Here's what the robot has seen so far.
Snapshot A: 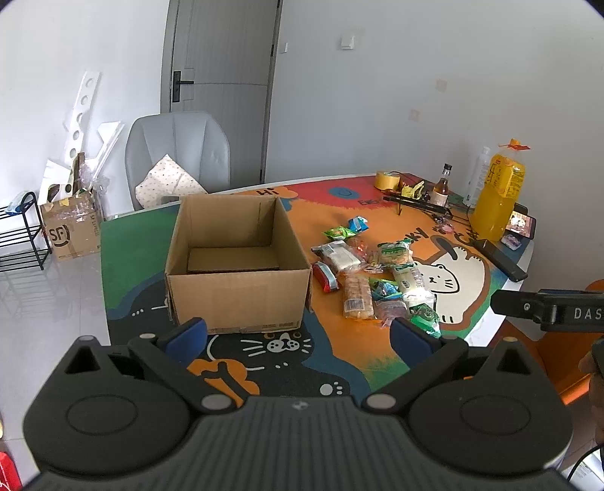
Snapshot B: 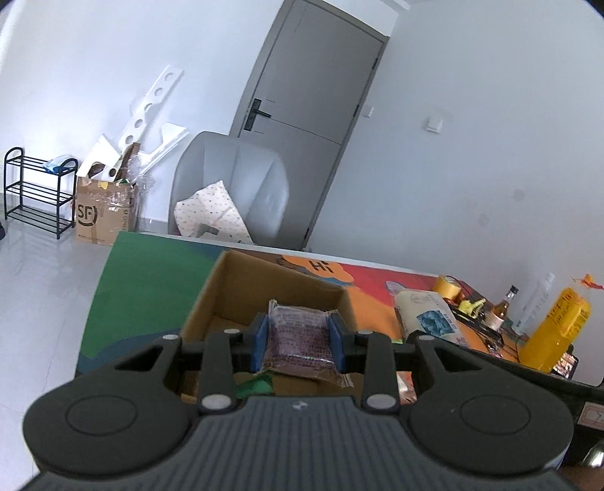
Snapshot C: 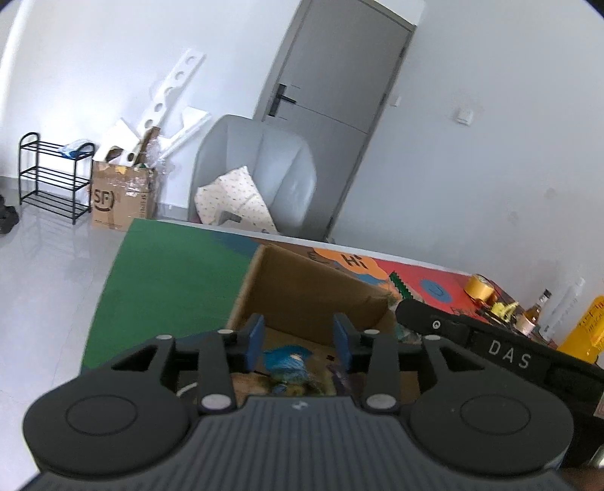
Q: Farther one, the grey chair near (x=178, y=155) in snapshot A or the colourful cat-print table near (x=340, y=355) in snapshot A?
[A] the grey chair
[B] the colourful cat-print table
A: [A]
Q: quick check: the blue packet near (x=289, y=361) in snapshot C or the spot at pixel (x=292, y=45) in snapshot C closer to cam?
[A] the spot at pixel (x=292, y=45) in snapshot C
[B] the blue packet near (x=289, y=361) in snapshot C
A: [B]
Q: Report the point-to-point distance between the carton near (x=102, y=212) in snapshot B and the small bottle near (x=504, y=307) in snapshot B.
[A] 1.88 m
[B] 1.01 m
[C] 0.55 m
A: [A]
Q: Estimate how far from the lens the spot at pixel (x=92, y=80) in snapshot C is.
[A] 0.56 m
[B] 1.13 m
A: [B]
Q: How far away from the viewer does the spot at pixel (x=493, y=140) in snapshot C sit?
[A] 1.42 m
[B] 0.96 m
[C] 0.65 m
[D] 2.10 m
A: [B]
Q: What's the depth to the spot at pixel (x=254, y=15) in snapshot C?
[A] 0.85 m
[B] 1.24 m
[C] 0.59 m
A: [B]
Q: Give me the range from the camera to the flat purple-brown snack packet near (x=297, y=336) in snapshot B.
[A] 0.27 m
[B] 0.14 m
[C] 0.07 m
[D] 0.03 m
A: [B]
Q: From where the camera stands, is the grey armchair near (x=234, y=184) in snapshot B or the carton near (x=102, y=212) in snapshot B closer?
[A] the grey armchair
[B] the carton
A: [A]
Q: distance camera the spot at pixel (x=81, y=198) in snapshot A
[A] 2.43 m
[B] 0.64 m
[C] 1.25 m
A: [C]
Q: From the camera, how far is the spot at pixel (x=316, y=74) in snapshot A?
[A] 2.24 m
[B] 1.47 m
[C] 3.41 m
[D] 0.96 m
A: [B]
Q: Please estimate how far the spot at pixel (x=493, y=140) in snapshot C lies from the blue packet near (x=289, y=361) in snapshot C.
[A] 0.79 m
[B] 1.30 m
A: [B]
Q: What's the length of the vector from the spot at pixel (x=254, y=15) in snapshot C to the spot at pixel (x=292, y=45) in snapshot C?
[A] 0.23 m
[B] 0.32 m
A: [B]
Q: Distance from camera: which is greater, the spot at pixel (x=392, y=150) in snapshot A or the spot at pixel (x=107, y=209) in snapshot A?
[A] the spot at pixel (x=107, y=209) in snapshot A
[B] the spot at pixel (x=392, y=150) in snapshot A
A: [A]
